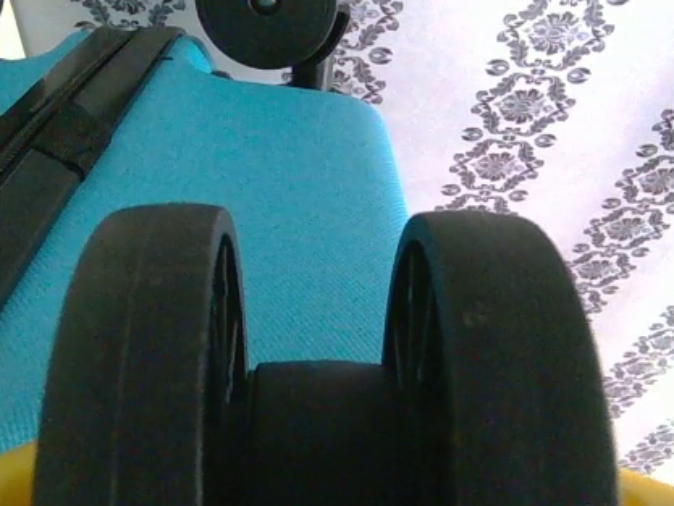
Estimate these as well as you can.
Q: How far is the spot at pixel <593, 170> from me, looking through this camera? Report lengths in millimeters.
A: Depth: 502 millimeters.
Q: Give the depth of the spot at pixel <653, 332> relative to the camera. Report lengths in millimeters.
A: Looks like 706 millimeters.
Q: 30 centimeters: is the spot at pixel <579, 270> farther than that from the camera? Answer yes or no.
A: Yes
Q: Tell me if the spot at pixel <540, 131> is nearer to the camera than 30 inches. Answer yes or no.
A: Yes
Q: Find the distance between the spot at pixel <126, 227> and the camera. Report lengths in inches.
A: The spot at pixel <126, 227> sits about 2.6 inches away.
